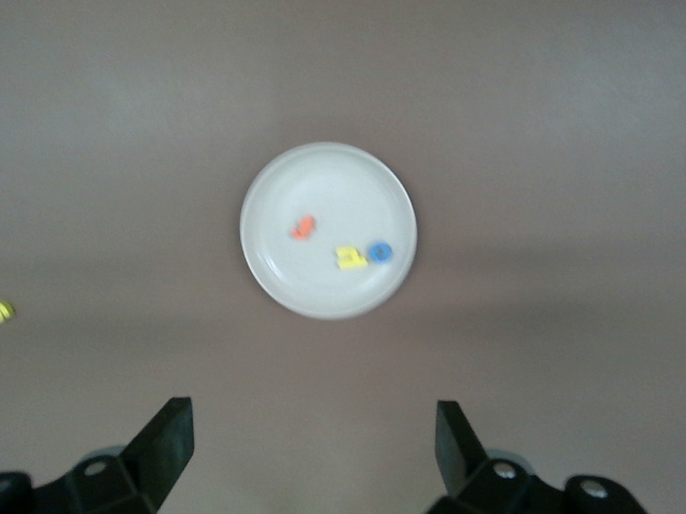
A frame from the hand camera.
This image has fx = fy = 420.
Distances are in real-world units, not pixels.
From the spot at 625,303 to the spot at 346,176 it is 380mm.
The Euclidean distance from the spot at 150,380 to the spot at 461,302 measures 414mm.
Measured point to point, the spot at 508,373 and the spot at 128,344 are 492mm apart.
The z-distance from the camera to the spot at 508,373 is 534mm.
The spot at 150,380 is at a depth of 541mm.
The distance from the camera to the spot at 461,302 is 513mm.
